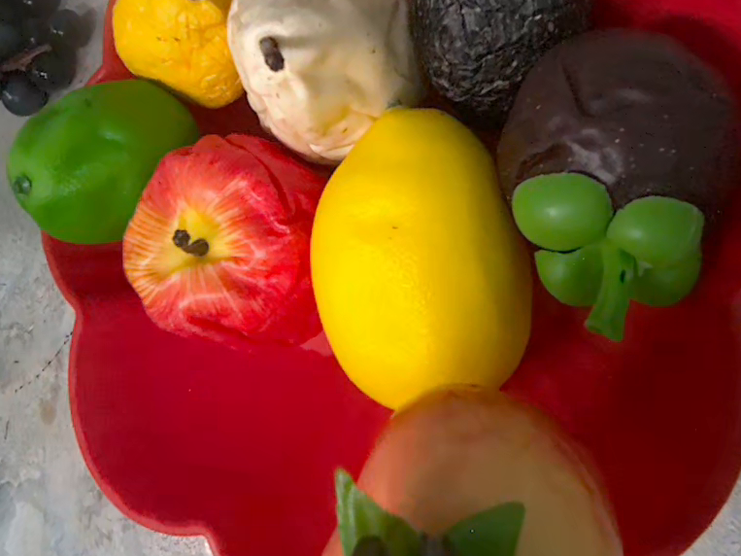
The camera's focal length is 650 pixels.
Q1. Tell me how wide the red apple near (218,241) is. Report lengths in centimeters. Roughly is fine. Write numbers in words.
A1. six centimetres

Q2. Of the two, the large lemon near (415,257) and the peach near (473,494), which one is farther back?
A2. the large lemon

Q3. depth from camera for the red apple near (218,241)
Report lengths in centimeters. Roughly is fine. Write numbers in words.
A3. twenty centimetres

